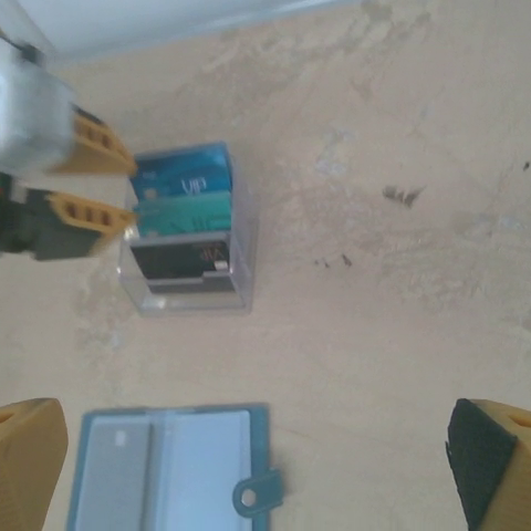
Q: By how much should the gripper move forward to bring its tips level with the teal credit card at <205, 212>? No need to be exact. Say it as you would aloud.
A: Twenty-seven centimetres.
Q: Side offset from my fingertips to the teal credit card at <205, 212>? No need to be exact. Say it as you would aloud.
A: Left four centimetres.
